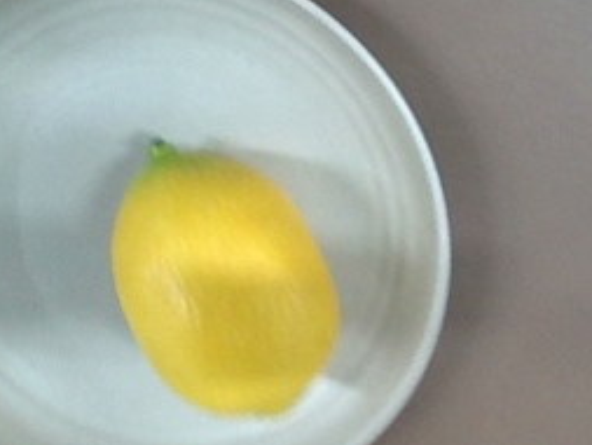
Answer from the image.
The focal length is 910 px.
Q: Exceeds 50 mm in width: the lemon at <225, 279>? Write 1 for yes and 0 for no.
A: 1
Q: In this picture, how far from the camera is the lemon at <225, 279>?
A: About 25.4 cm
